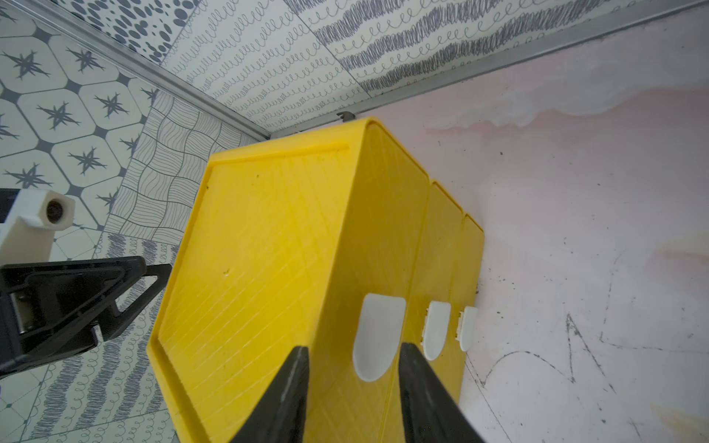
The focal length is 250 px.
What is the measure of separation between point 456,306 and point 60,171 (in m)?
0.702

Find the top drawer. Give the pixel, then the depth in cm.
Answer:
(387, 237), 13.2 cm

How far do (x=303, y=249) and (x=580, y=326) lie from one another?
0.246m

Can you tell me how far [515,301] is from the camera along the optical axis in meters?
0.244

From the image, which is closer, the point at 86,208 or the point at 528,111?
the point at 528,111

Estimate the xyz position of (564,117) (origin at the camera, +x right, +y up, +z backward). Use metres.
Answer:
(0.223, 0.098, -0.259)

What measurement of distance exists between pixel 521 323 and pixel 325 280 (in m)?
0.228

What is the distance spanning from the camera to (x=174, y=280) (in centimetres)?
23.1

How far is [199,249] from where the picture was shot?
0.213m

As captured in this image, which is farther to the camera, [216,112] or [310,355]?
[216,112]

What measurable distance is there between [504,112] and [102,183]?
0.725 metres

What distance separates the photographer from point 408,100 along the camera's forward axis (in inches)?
15.87

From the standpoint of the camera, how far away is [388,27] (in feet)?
1.106

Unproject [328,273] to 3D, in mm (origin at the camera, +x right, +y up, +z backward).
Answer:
(-9, -22, -106)

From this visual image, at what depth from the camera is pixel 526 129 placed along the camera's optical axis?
27.9 cm

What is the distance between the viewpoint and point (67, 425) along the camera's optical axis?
505 mm

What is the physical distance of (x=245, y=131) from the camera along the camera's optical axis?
69.3 centimetres
